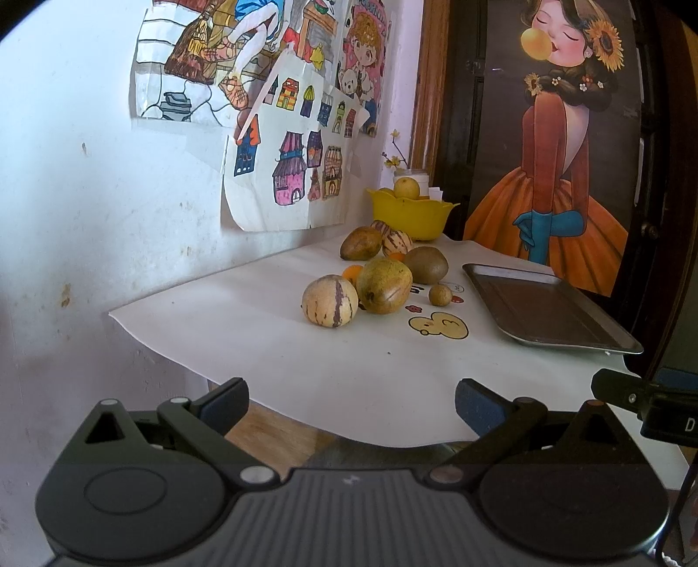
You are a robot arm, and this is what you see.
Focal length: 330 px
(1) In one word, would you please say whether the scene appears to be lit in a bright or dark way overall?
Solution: Bright
(2) Tell me the distance between the camera and the small round longan seen at (x=441, y=295). In cm, please. Number only.
Solution: 35.5
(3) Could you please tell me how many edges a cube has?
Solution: A cube has twelve edges.
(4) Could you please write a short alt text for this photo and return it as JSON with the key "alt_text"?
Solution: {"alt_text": "A robot gripper facing a white table with assorted fruit, a yellow bowl and a metal tray, with colorful artwork behind."}
(5) Estimate the camera's range to the yellow bowl seen at (x=411, y=213). In cm, please. Number only.
Solution: 66.1
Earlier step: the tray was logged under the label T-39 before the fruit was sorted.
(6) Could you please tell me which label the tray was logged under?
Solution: The tray was logged under the label T-39.
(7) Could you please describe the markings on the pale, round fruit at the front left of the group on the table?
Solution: It has dark purplish stripes running along its pale, cream-colored skin.
